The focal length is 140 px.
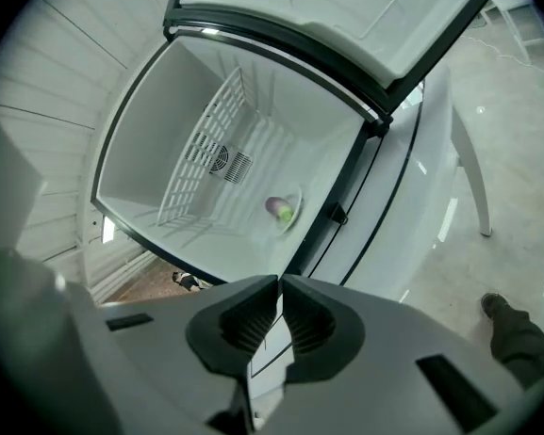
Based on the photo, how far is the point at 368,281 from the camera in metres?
0.14

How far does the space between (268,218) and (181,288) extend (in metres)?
3.42

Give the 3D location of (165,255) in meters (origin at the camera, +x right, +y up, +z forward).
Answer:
(-0.197, -0.072, 0.230)

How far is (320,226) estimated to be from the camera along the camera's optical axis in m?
0.23

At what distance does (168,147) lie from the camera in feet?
1.06

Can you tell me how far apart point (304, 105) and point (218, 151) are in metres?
0.26

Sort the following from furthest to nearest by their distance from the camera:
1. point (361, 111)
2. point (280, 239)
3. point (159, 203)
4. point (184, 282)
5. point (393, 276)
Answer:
point (184, 282) → point (159, 203) → point (280, 239) → point (361, 111) → point (393, 276)

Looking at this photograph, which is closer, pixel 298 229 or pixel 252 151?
pixel 298 229

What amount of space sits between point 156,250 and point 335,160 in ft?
1.22

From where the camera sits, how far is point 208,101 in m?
0.34

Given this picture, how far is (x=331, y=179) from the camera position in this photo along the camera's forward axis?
0.22 m

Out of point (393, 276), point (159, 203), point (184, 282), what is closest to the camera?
point (393, 276)

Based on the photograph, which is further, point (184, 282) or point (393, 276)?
point (184, 282)

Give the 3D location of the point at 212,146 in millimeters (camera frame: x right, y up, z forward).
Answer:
(-151, 176, 321)

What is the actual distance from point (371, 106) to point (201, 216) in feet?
1.60

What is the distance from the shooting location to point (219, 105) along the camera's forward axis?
0.765 feet

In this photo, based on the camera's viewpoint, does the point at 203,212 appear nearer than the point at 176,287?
Yes

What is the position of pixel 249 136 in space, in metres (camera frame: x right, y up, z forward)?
(-0.070, 0.237, 0.383)

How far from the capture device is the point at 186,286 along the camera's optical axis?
2.12m

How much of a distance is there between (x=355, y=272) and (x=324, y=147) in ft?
1.00

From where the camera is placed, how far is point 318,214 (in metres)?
0.23

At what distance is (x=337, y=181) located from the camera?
0.22 metres

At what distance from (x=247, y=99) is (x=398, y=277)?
46.5cm
